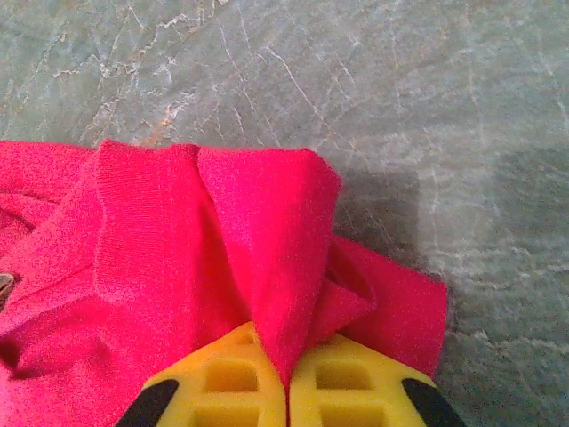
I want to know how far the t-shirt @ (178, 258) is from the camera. 0.100m
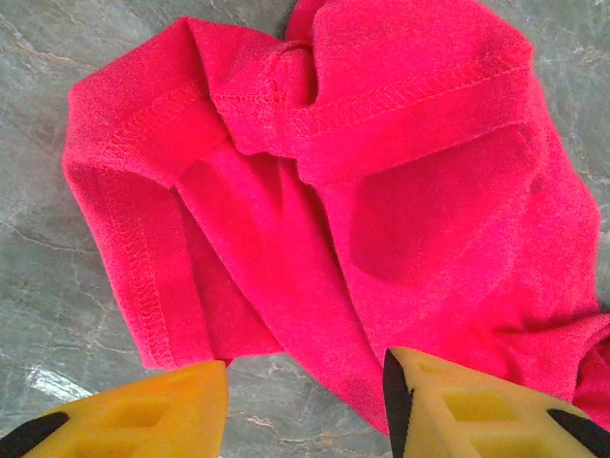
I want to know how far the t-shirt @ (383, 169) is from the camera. 0.102m
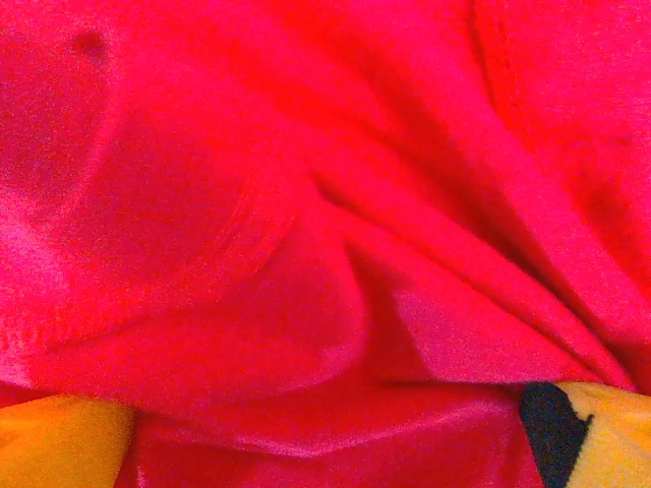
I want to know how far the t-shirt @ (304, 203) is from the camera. 0.085m
